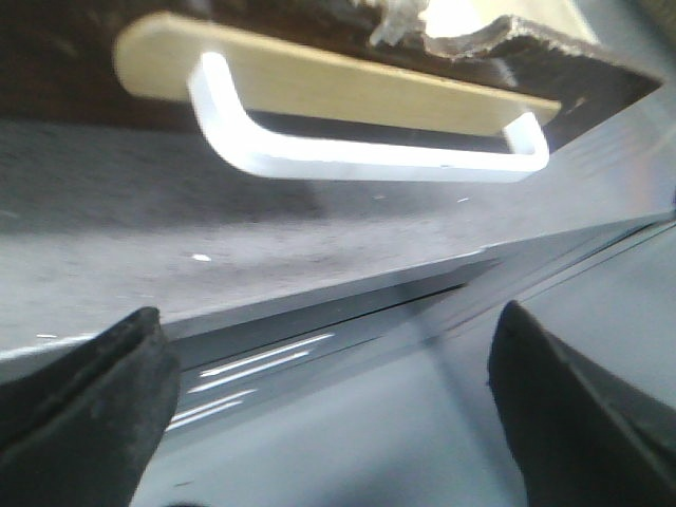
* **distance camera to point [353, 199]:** 14.7 in
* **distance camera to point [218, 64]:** 5.6 in
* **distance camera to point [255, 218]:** 12.5 in
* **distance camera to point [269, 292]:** 11.7 in
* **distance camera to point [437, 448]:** 54.1 in
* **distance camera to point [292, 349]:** 23.4 in
